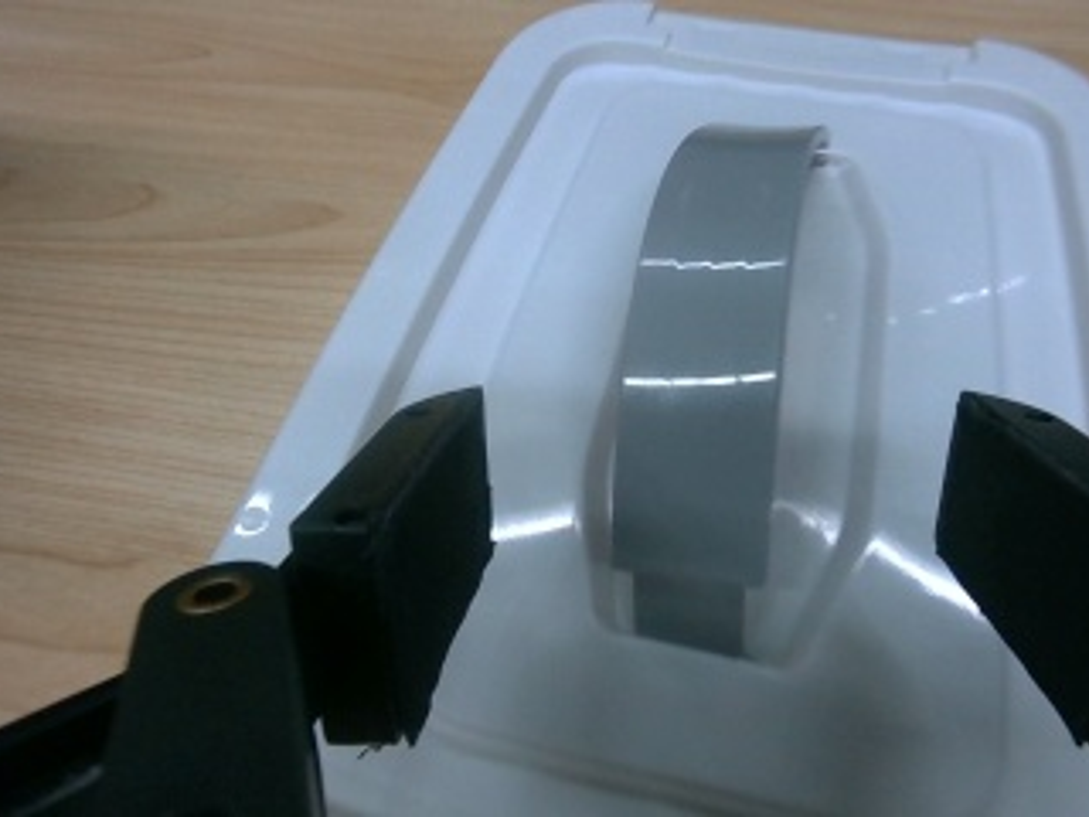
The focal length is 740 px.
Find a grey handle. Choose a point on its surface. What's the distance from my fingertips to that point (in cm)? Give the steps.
Where the fingertips would meet: at (700, 451), depth ~ 11.2 cm
Grey handle: at (723, 291), depth ~ 12.0 cm
Forward = object depth - fingertip depth = 12.0 - 11.2 = 0.8 cm
Right of the fingertips ~ 0.4 cm
Down from the fingertips ~ -2.6 cm
Straight-line distance = sqrt(forward**2 + right**2 + down**2) = sqrt(0.8**2 + 0.4**2 + (-2.6)**2) = 2.7 cm
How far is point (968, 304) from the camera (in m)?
0.17
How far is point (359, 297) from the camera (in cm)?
17.2
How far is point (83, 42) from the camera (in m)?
0.23
